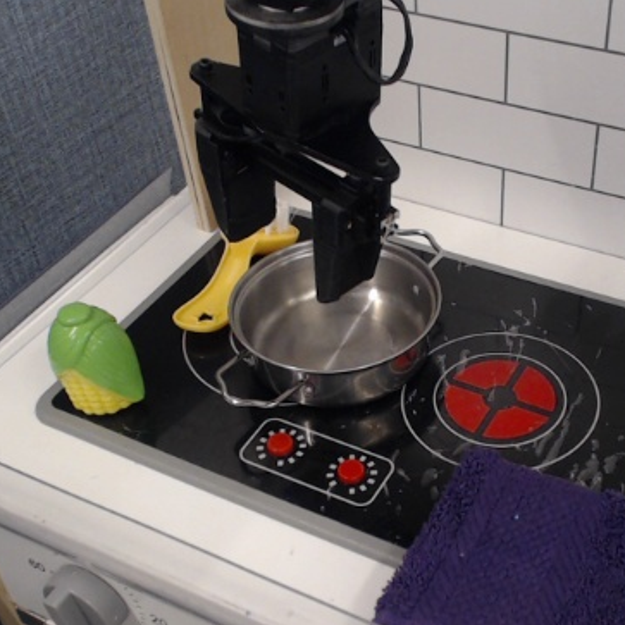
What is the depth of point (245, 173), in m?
0.425
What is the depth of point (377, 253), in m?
0.407
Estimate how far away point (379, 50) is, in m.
0.381
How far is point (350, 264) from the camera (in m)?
0.407
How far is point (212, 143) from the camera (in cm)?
40.2
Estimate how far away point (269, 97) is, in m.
0.368
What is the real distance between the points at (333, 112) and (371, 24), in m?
0.033
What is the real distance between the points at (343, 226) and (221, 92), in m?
0.073
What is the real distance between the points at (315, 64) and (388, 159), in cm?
4.0
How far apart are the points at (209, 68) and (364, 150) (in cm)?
8.1
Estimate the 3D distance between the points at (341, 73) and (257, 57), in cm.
3.0
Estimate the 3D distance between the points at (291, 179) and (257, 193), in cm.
4.3
